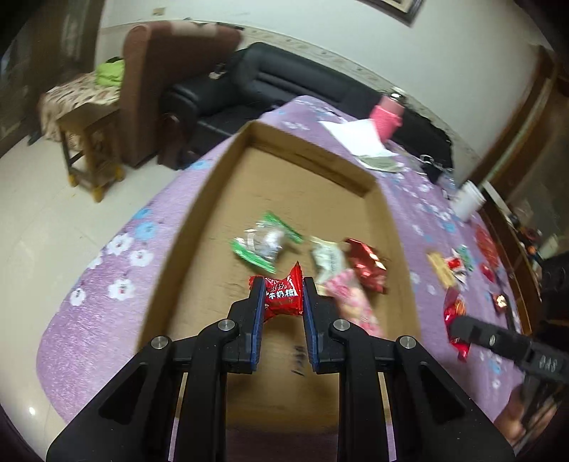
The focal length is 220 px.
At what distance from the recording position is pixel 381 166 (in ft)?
1.45

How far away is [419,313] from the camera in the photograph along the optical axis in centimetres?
22.0

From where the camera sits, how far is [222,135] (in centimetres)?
103.4

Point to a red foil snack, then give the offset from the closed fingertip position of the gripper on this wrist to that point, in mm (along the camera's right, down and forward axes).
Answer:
(366, 264), offset (81, -5, 66)

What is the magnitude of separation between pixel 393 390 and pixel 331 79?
163.1 centimetres

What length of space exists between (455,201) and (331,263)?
60.5cm

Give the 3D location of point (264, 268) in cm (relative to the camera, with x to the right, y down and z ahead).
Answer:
(-1.3, 2.7, 16.3)

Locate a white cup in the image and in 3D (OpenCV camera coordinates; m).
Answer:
[468,200], at (0.549, -0.093, 0.468)

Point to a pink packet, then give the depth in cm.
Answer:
[355, 302], 16.4 cm

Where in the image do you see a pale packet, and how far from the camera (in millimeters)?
(328, 259), 182 millimeters

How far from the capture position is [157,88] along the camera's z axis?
34.41 inches

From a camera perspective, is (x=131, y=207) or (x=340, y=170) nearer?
(x=340, y=170)

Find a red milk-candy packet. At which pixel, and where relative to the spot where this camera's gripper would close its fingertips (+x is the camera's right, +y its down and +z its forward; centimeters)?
(282,295), offset (0.1, 0.0, -1.2)

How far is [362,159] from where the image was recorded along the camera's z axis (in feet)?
1.37

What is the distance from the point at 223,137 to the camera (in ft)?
3.41

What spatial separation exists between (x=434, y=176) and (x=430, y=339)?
1.908 feet

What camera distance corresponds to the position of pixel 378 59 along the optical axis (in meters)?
1.15

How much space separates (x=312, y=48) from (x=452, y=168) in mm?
1473

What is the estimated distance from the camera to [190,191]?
0.663 feet

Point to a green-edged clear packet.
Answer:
(265, 241)

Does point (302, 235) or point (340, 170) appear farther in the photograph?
point (340, 170)

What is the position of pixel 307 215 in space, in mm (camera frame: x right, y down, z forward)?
(28, -18, 239)

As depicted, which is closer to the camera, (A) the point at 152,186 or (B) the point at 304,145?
(B) the point at 304,145
